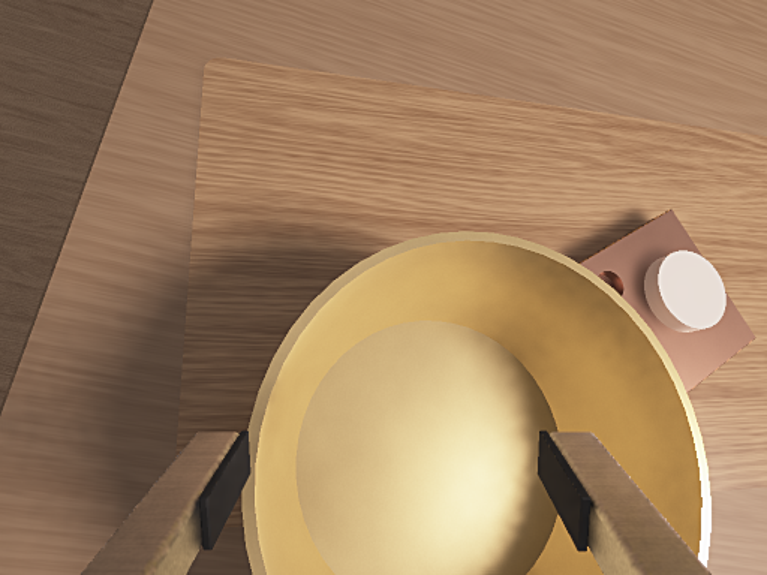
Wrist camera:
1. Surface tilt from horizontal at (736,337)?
0°
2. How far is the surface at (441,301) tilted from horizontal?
61°
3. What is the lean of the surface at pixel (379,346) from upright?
90°
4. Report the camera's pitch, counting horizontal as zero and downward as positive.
68°
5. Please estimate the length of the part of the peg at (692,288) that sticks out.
1.1 centimetres
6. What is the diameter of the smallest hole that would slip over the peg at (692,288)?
4.7 centimetres
